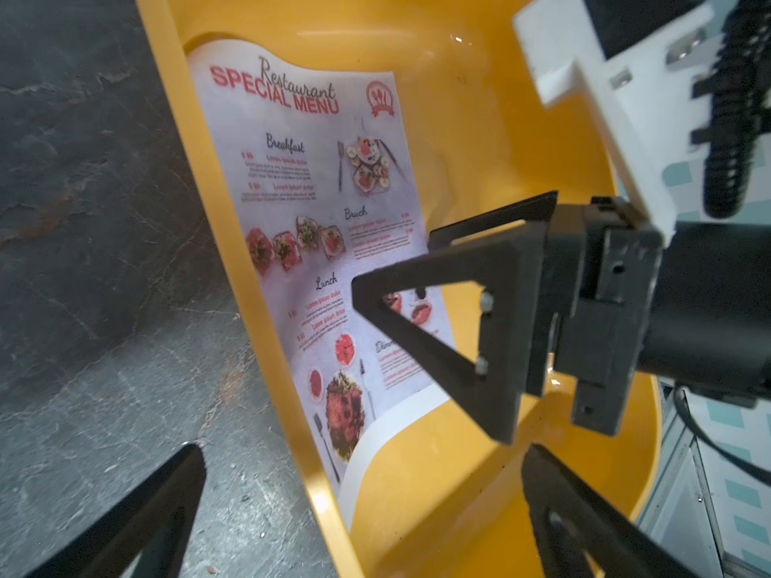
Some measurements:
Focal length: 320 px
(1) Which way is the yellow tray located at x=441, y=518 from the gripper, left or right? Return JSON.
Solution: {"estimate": "right"}
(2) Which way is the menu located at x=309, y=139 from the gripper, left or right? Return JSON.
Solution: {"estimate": "left"}
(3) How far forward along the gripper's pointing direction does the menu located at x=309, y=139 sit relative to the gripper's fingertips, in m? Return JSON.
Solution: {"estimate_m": 0.134}
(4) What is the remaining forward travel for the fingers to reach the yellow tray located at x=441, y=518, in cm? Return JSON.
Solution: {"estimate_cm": 6.4}
